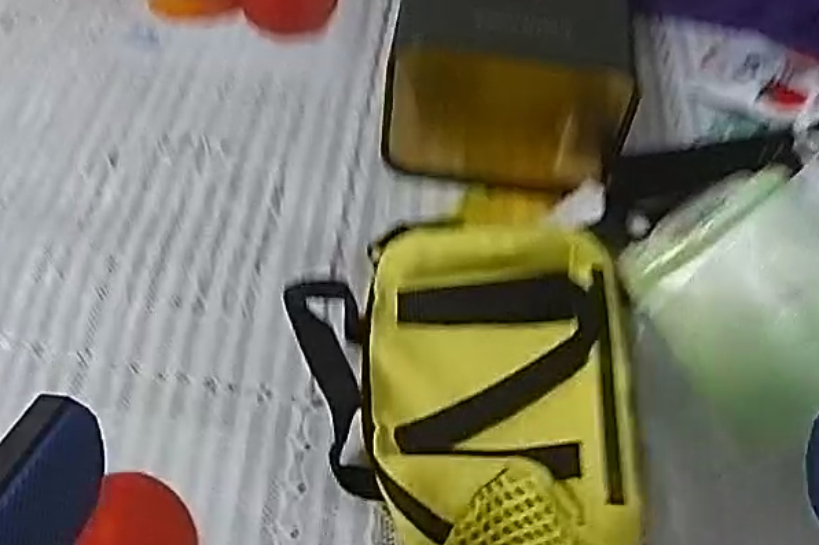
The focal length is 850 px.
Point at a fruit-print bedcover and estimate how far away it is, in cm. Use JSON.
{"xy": [55, 142], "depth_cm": 28.9}
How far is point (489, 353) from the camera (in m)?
0.238
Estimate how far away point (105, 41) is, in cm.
32.8
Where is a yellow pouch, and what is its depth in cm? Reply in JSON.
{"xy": [489, 401], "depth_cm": 22.7}
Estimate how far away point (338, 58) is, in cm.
33.8
